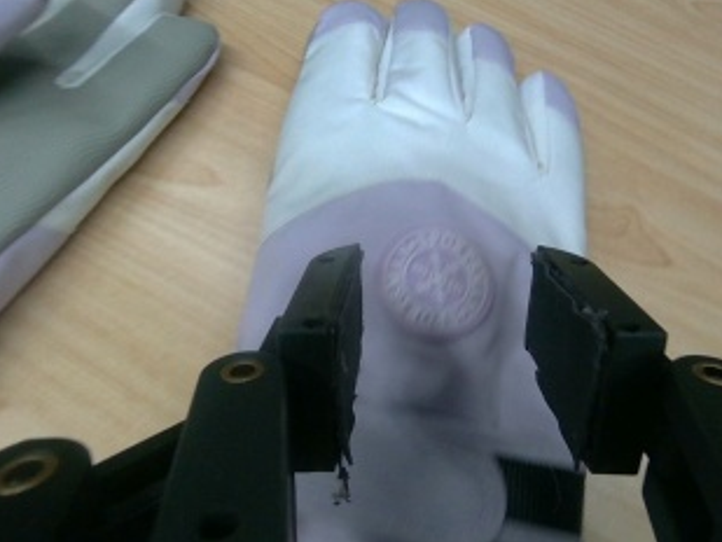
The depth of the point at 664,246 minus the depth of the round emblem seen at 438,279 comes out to 8 centimetres.
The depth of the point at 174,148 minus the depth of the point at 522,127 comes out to 3 centimetres.
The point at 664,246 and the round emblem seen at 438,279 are 13 centimetres apart.
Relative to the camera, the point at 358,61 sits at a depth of 17 centimetres.
